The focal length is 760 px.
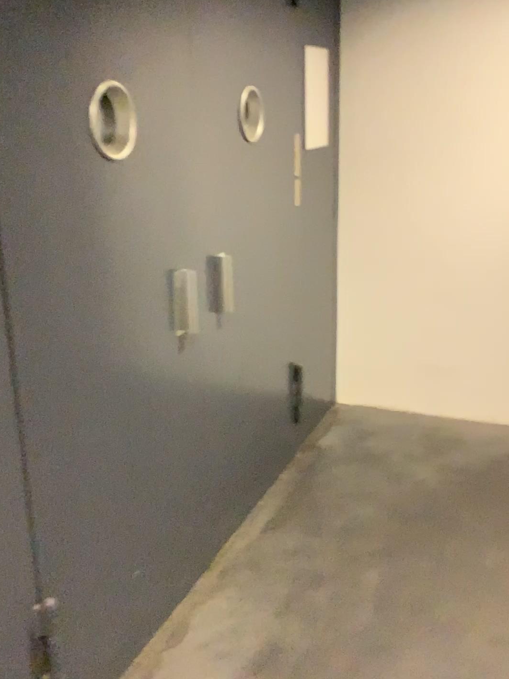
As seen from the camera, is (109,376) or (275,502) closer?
(109,376)

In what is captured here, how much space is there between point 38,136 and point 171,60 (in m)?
0.65

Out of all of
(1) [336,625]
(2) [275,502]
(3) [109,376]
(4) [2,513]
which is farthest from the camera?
(2) [275,502]

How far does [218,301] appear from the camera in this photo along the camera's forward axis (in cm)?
257

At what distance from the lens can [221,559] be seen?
2.75m

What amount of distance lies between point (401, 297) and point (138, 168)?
2084mm

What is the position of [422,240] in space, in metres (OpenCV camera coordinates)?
(0.83, -0.49, 3.70)

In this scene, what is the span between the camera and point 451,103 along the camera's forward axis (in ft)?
11.3

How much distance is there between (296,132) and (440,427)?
164cm

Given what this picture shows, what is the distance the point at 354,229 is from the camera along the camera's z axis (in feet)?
12.4

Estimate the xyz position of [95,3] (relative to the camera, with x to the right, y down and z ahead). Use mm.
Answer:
(-377, -800, 1786)

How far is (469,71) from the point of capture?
133 inches

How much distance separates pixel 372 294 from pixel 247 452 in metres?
1.28

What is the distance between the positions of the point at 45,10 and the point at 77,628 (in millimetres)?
1507

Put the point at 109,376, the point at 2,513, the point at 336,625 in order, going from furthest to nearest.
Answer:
the point at 336,625, the point at 109,376, the point at 2,513

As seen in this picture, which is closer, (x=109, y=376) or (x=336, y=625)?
(x=109, y=376)

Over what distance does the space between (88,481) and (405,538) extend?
54.0 inches

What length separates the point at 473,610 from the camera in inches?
96.4

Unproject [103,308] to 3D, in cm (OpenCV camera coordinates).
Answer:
(-39, -8, 197)

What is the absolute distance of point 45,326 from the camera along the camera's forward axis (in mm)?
1758

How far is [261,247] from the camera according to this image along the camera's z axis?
115 inches

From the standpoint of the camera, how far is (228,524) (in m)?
2.87

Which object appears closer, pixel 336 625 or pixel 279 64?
pixel 336 625
